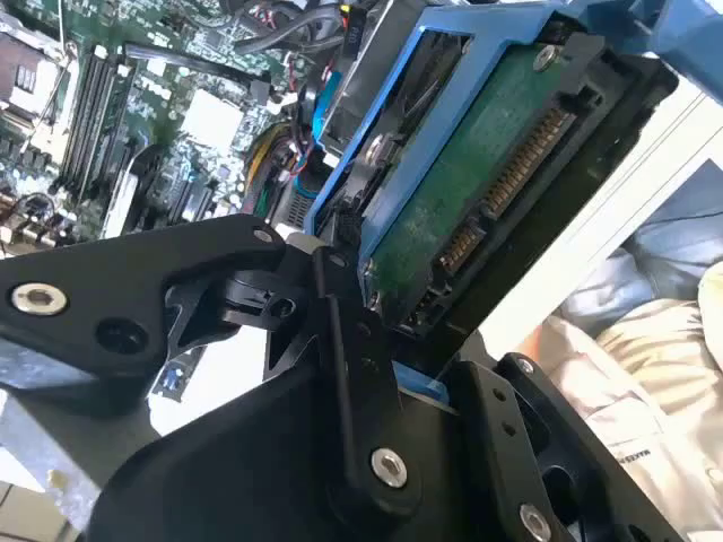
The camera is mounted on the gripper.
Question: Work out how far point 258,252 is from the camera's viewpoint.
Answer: About 10.3 centimeters.

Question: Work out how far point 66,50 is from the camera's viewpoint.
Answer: About 37.5 centimeters.

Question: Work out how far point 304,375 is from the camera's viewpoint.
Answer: About 8.2 centimeters.

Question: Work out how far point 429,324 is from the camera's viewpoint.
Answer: About 10.4 centimeters.

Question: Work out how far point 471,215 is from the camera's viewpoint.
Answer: About 9.6 centimeters.

